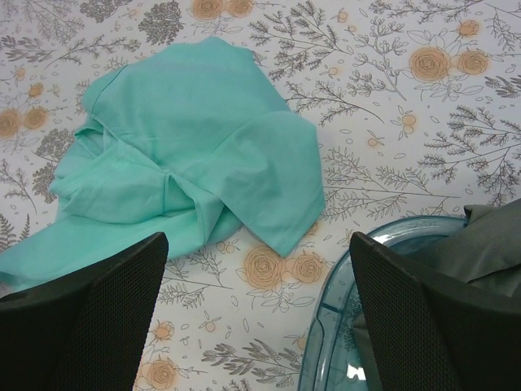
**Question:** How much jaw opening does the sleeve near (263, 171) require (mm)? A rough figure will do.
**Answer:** 114 mm

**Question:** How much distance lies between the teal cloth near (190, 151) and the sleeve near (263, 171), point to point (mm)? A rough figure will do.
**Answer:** 77 mm

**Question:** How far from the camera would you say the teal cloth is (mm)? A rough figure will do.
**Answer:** 318 mm

